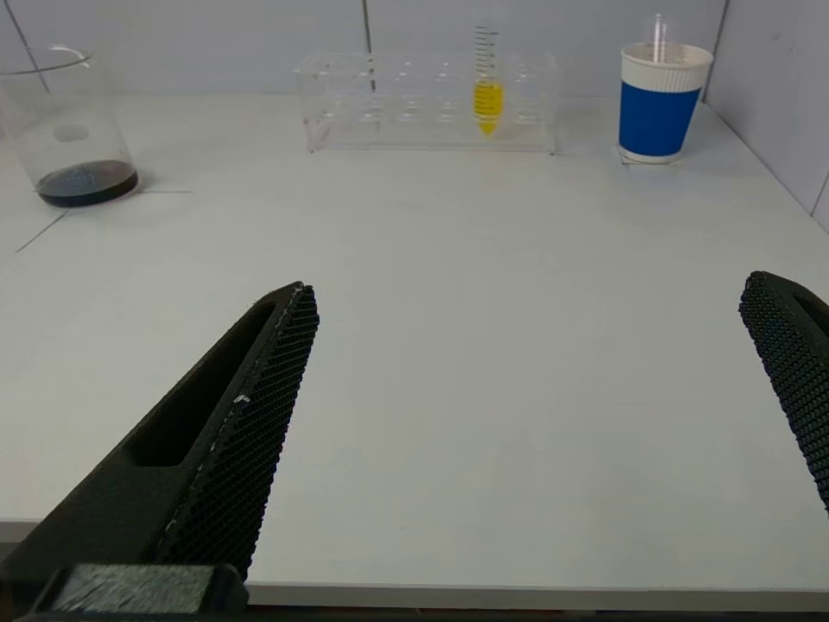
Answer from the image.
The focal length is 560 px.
Operator: Tell me the actual length of the cup at (664, 70).
Robot: Roughly 10.7 cm.
Operator: What's the minimum gripper opening that fits around the cup at (664, 70)?
Robot: Roughly 6.4 cm.
Operator: the depth at the cup at (664, 70)?
Robot: Roughly 46.0 cm.
